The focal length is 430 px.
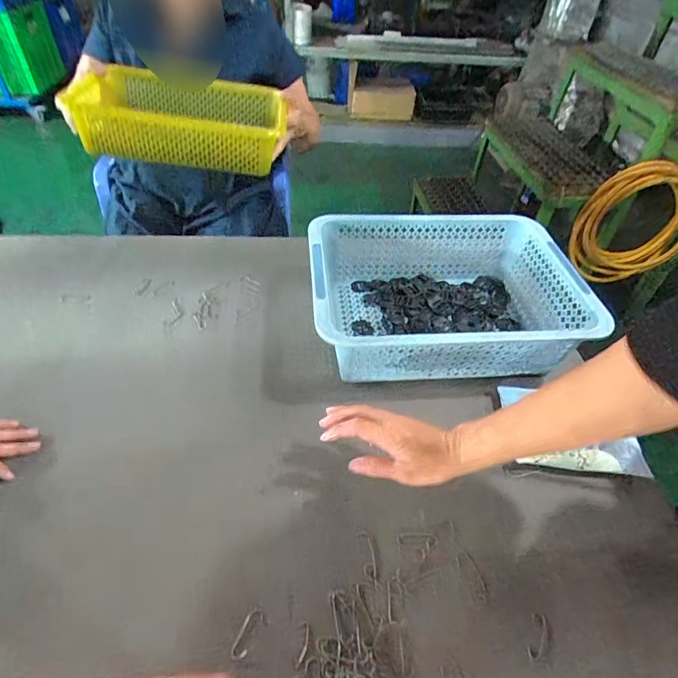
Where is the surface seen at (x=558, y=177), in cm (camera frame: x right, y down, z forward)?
(123.8, -91.0, 241.9)

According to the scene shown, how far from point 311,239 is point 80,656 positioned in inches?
23.45

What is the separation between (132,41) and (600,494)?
114.2 cm

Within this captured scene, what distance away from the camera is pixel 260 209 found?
3.981 feet

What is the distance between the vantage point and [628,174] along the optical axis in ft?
4.408

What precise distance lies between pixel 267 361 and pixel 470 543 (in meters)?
0.357

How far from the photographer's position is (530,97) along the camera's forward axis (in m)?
2.402

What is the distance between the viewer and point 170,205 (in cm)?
101.0

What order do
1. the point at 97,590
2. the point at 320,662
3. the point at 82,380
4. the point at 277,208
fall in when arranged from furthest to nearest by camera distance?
the point at 277,208, the point at 82,380, the point at 97,590, the point at 320,662

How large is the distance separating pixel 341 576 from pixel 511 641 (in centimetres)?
17.1

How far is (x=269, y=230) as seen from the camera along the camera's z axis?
4.302ft

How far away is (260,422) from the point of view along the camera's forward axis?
55.4 centimetres

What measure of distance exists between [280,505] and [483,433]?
0.778 ft

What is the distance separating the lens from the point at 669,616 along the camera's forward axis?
0.438 m

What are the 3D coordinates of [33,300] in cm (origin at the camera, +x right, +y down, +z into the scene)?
(-50.3, -6.4, 70.6)

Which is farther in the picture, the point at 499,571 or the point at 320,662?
the point at 499,571

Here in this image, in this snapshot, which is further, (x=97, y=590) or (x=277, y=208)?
(x=277, y=208)

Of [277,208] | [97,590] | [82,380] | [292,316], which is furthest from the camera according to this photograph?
[277,208]

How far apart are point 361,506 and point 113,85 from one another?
0.885m

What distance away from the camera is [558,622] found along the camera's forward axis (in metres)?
0.426

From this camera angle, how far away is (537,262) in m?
0.727

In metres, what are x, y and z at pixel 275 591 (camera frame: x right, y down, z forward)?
(-0.063, 0.250, 0.426)

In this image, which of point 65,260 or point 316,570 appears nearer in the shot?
point 316,570
